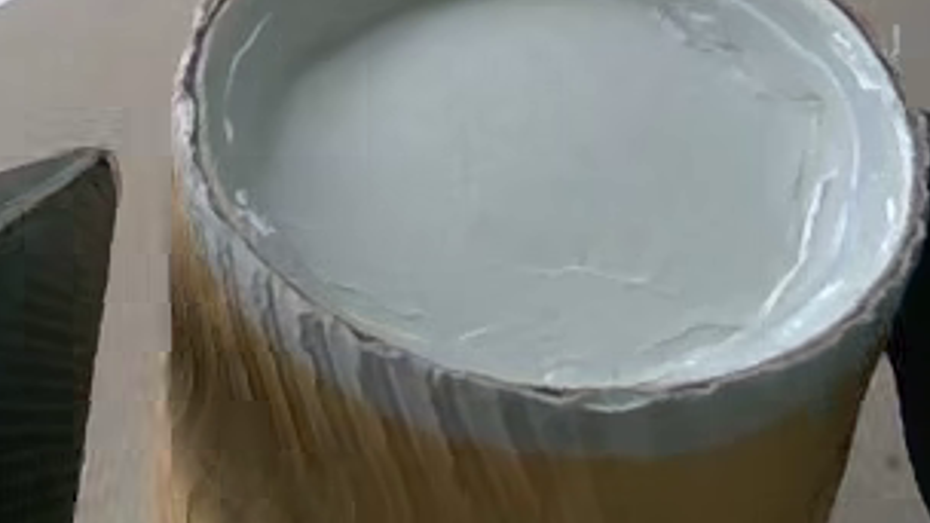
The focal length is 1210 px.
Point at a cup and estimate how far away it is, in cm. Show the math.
Location: (546, 230)
Edge pixels: (173, 342), (859, 393)
Span in pixels = sqrt((859 - 173)^2 + (393 - 342)^2) = 688 px
Physical span ≈ 4.7 cm
Depth = focal length * physical span / span in pixels = 1210 * 4.7 / 688 = 8.3 cm
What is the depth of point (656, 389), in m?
0.069
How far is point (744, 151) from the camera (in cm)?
8.7
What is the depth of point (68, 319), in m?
0.091
